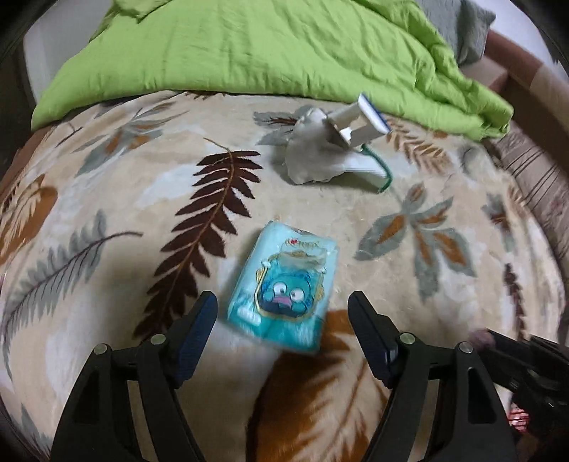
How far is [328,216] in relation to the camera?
7.25 inches

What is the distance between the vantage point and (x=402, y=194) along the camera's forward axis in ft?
0.700

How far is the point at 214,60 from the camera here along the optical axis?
0.832ft

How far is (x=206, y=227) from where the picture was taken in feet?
0.519

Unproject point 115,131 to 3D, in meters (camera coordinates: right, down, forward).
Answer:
(-0.232, -0.145, 0.207)

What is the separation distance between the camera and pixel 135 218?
0.143 m

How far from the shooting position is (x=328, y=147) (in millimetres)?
165

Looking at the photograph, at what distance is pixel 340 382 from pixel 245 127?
10.64 inches

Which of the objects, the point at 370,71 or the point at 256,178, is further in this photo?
the point at 370,71

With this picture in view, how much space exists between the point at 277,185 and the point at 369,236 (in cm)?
9.3

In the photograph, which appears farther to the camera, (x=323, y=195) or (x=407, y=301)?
(x=323, y=195)

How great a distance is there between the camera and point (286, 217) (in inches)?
6.96

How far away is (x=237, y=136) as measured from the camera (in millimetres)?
227

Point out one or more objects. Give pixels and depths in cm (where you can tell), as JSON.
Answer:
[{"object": "green duvet", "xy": [267, 46]}, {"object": "leaf-patterned blanket", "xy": [117, 184], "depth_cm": 15.1}, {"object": "light blue packet", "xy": [284, 284], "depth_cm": 10.5}]

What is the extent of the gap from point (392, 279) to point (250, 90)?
1.098 feet

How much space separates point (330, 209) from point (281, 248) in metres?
0.089

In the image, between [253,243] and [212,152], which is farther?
[212,152]

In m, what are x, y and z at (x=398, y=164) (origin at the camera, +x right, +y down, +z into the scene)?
(0.148, -0.093, 0.245)
